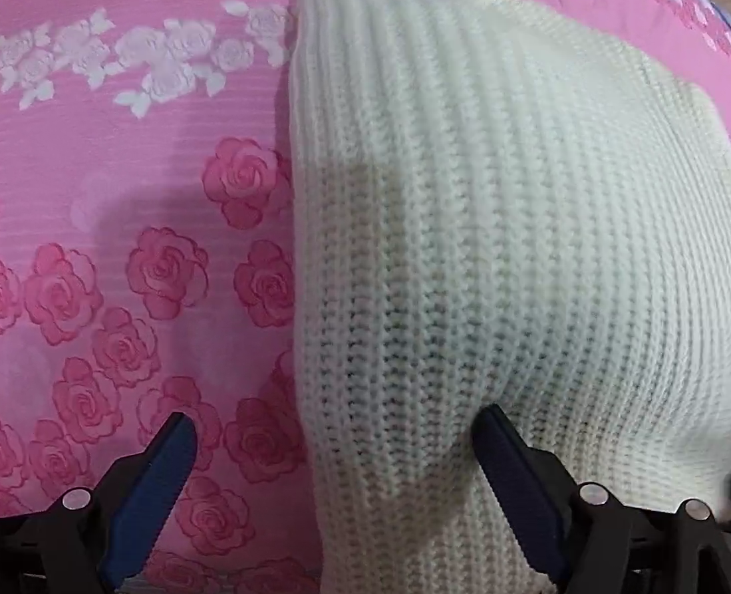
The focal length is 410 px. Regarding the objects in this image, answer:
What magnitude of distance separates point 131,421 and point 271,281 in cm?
7.7

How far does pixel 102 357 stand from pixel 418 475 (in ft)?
0.39

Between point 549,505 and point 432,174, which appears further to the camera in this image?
point 432,174

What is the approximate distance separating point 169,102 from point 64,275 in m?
0.09

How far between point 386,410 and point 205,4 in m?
0.20

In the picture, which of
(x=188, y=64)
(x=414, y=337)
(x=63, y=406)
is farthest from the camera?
(x=188, y=64)

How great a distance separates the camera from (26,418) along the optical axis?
11.6 cm

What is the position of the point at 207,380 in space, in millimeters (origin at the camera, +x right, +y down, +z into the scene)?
(-58, 31, 139)

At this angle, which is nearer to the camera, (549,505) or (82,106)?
(549,505)

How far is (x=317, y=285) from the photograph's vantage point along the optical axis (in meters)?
0.11

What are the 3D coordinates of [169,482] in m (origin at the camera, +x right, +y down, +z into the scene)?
(-0.048, 0.047, 0.086)

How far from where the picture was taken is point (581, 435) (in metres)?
0.11

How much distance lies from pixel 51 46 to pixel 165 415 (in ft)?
0.63

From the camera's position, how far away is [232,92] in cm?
15.3

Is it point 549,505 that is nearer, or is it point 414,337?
point 549,505

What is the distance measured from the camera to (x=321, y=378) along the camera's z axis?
0.11 meters

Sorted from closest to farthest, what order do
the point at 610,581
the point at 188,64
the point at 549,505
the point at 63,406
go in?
the point at 610,581 < the point at 549,505 < the point at 63,406 < the point at 188,64

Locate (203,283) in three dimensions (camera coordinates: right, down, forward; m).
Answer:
(-0.060, -0.005, 0.143)

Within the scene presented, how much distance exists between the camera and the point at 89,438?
12.3cm

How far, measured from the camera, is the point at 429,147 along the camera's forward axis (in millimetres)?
102

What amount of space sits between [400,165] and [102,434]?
14.1cm

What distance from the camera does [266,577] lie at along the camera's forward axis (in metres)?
0.13

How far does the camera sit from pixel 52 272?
126 millimetres
